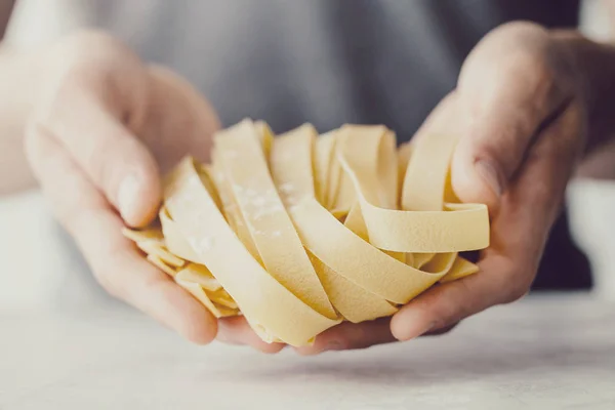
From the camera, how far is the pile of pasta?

Depth: 433 millimetres.

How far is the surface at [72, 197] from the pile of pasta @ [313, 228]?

approx 131 millimetres

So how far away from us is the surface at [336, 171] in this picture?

It's roughly 478 millimetres from the lens.

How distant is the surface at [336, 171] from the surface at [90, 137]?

Looks like 107 millimetres.

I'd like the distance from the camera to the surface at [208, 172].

Around 495 millimetres.

